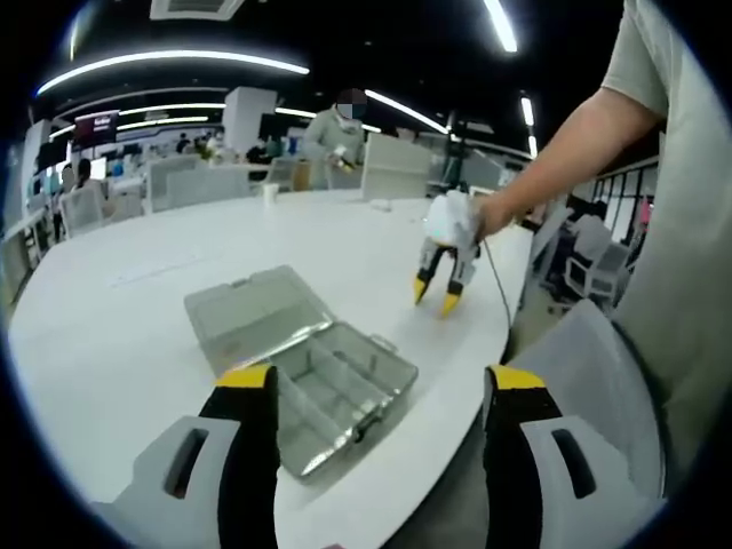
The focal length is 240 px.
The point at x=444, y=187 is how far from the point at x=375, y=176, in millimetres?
945 millimetres
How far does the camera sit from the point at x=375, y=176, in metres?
1.22 metres
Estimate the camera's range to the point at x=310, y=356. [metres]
0.26 metres
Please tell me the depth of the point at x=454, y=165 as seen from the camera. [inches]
79 inches
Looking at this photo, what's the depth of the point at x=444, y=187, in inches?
76 inches
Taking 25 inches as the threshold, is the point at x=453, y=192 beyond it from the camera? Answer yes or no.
no
